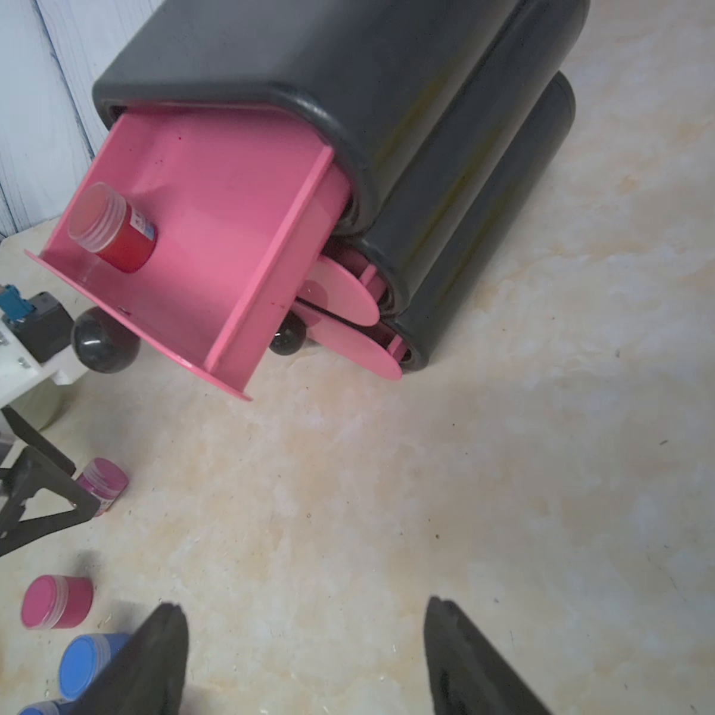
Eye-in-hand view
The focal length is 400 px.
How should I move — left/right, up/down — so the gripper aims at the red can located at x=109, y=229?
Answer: 0.104 metres left / 0.059 metres up
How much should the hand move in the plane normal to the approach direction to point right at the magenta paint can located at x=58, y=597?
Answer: 0.174 metres left / 0.163 metres down
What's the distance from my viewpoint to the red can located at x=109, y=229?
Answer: 0.207 metres
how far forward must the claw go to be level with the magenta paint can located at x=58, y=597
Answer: 0.121 metres
